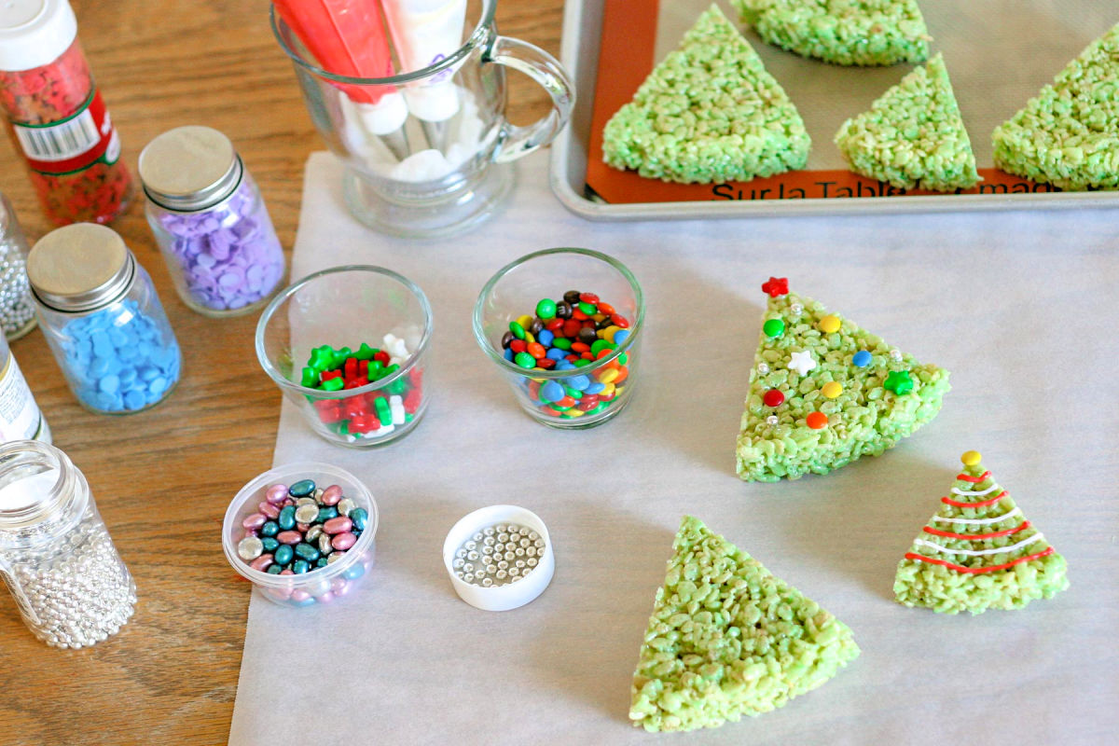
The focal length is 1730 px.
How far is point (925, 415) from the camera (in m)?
0.848
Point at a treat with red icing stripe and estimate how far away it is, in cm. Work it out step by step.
Pixel: (977, 551)
Opposite edges: (899, 565), (1046, 543)
Size in the image = sqrt((1046 - 899)^2 + (565 - 543)^2) = 149 px
Real size: about 6.8 cm
Distance = focal length * real size / size in the image = 1730 * 6.8 / 149 = 79.0 cm
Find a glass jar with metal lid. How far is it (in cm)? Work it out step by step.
Pixel: (103, 319)
Opposite edges: (58, 229), (145, 408)
Size in the image = sqrt((145 - 58)^2 + (408 - 229)^2) = 199 px
Real size: about 10.0 cm
Distance = focal length * real size / size in the image = 1730 * 10.0 / 199 = 86.9 cm
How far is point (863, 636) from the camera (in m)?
0.798
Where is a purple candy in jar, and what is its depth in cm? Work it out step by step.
Pixel: (209, 223)
Opposite edges: (172, 131), (247, 312)
Size in the image = sqrt((247 - 172)^2 + (312 - 131)^2) = 196 px
Real size: about 10.2 cm
Distance = focal length * real size / size in the image = 1730 * 10.2 / 196 = 90.0 cm
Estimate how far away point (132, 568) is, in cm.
86.2
